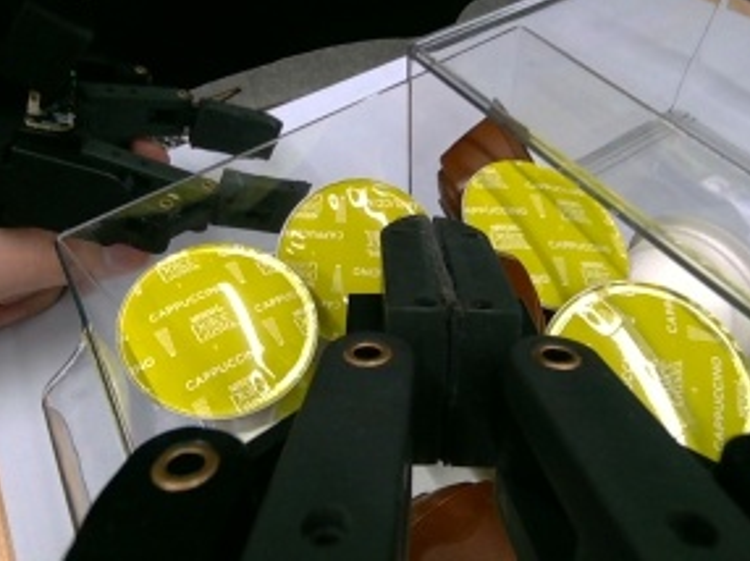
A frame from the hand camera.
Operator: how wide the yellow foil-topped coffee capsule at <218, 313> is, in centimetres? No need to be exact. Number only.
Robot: 5
